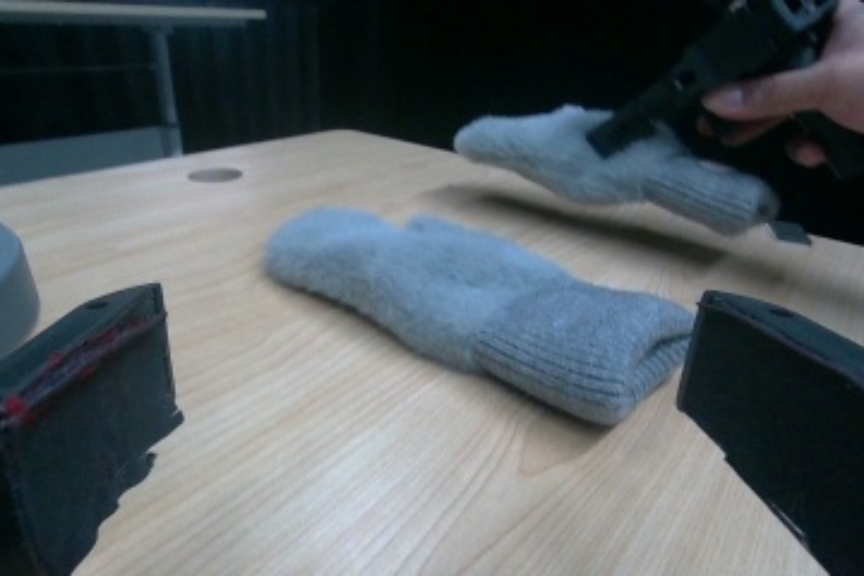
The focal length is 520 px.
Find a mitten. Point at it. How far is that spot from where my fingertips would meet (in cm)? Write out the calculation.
Where the fingertips would meet: pixel (421, 322), depth ≈ 11.4 cm
Mitten: pixel (536, 147), depth ≈ 38.0 cm
Forward = object depth − fingertip depth = 38.0 − 11.4 = 26.6 cm
Right of the fingertips ≈ 10.7 cm
Down from the fingertips ≈ -11.0 cm
Total distance = √(forward² + right² + down²) = √(26.6² + 10.7² + (-11.0)²) = 30.7 cm
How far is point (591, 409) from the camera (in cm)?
18.4
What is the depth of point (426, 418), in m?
0.201
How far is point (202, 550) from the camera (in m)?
0.148
